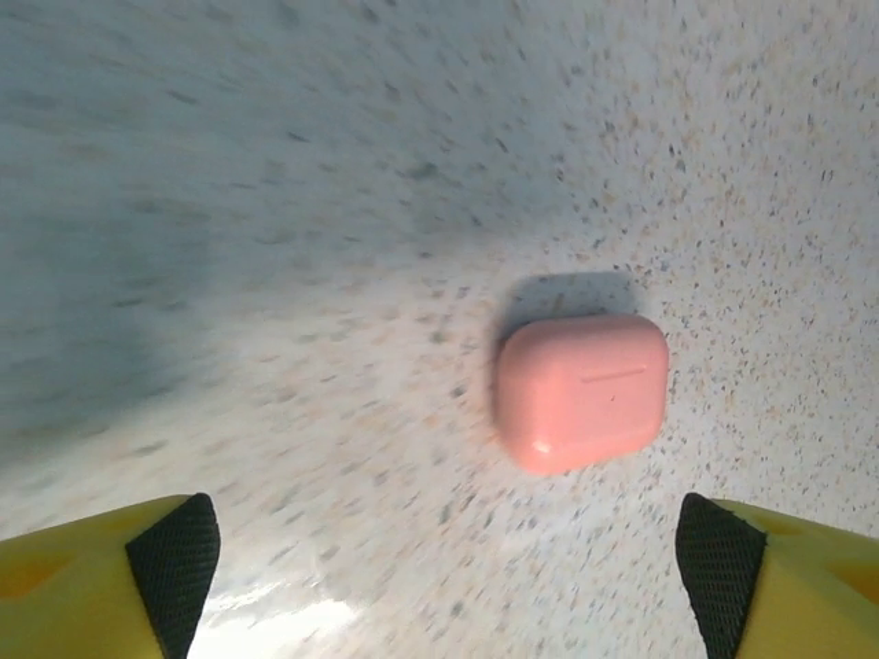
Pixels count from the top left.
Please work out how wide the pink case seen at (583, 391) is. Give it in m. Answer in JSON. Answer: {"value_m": 0.055}
